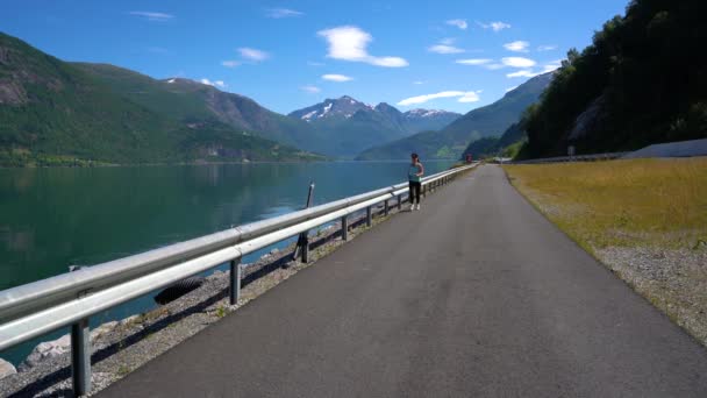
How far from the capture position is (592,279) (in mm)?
7355

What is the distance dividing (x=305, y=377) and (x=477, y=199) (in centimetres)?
1911

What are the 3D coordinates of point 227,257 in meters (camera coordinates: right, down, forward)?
(-1.51, 0.70, 6.20)

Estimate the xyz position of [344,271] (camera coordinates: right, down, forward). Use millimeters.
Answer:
(-135, 1127, 8055)

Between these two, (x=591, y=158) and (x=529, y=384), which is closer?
(x=529, y=384)

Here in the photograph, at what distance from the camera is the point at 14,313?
332 cm

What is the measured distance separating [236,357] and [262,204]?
160 ft

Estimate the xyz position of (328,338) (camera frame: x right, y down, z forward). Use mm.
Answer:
(-235, 1307, 4883)

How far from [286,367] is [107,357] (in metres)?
1.70

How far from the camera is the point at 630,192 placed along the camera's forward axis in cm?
2091

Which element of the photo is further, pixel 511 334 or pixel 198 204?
pixel 198 204

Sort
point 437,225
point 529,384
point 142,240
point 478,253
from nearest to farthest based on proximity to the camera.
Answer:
point 529,384 → point 478,253 → point 437,225 → point 142,240

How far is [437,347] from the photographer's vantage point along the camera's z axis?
4613mm

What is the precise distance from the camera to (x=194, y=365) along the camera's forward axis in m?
4.30

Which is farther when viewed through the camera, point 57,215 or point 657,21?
point 657,21

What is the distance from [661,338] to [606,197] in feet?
56.4

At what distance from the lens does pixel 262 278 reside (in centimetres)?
800

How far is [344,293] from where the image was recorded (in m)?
6.61

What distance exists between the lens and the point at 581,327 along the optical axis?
17.1 ft

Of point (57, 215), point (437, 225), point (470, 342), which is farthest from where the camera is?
point (57, 215)

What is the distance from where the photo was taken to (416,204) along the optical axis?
18.6m

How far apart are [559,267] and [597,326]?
3.10m

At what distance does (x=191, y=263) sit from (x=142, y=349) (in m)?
1.07
